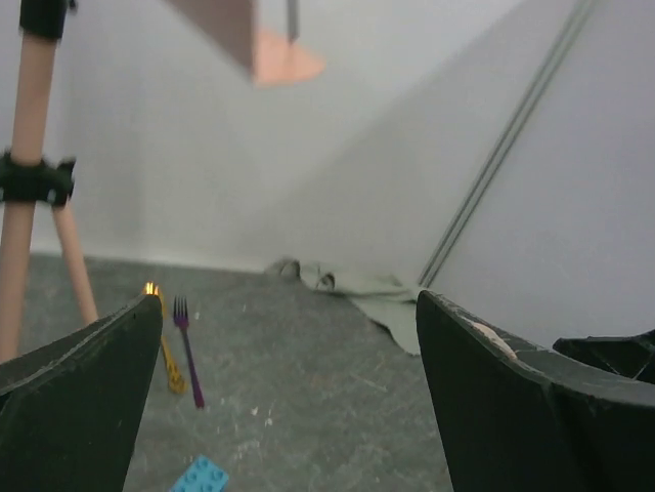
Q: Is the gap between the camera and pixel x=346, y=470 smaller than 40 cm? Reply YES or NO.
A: NO.
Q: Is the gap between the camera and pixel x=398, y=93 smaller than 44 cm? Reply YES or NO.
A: NO.
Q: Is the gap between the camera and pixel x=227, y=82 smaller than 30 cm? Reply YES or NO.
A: NO.
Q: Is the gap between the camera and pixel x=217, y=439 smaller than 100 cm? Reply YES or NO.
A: YES.
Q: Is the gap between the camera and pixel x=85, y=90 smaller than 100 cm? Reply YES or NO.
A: YES.
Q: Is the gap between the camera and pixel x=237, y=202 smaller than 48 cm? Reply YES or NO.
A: NO.
